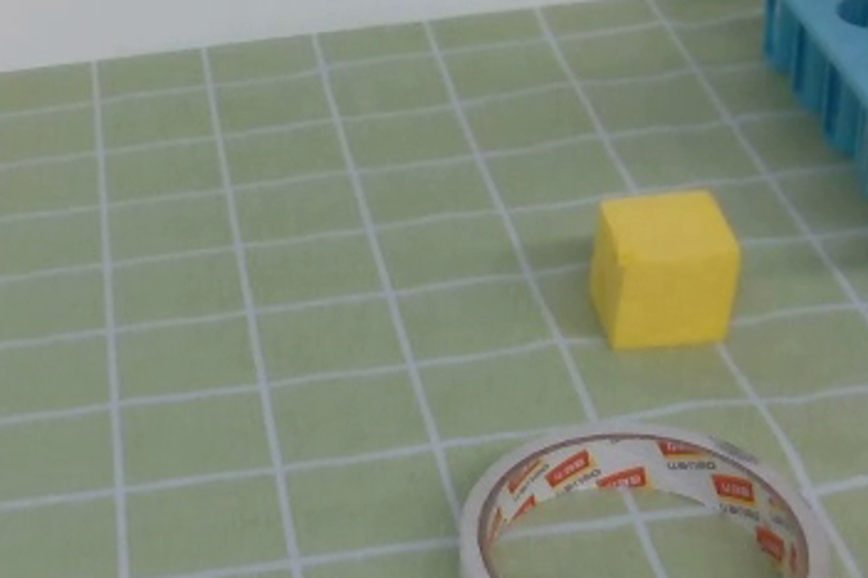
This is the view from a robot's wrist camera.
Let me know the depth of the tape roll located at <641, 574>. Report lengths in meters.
about 0.431 meters
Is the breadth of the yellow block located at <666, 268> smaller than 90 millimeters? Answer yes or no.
yes
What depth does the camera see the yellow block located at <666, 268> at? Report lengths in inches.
about 19.3 inches
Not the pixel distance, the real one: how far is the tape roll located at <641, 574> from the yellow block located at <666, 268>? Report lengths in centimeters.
about 11.2 centimeters
